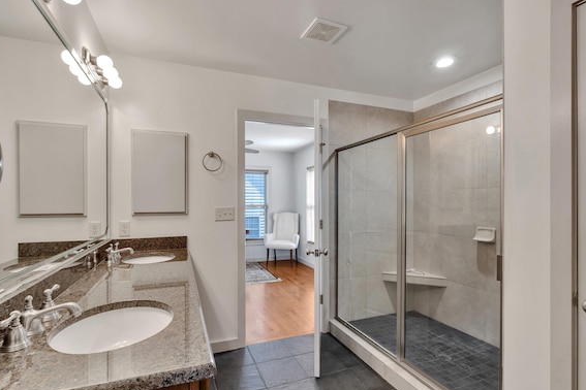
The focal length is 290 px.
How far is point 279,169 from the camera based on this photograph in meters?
6.26

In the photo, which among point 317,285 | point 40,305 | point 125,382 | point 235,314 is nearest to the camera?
point 125,382

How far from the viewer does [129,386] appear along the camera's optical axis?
2.05ft

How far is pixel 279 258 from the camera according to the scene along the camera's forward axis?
6.15 meters

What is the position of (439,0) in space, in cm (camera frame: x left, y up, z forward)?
(-82, 109, 164)

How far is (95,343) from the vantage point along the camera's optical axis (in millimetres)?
1013

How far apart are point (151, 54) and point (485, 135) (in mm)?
2688

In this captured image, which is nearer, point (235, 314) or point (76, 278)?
point (76, 278)

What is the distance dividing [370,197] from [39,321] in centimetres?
252

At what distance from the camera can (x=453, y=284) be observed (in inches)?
103

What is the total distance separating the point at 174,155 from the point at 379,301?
2275 mm

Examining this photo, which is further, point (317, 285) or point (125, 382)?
point (317, 285)

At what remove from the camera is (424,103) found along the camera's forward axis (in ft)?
10.4

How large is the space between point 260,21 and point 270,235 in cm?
456

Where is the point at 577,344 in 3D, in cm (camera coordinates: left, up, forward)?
(-98, -52, 99)

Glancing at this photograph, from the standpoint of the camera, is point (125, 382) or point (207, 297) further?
point (207, 297)

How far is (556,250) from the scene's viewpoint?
1050mm

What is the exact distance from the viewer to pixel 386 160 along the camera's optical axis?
2.62 meters

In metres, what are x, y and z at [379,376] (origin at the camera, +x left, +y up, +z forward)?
(-0.64, -1.34, 2.07)

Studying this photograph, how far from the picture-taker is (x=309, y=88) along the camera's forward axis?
2808 mm

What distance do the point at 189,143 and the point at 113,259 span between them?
1.05 metres

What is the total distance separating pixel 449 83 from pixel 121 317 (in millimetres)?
3161

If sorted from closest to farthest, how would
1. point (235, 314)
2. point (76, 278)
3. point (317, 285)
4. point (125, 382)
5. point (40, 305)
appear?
point (125, 382) < point (40, 305) < point (76, 278) < point (317, 285) < point (235, 314)
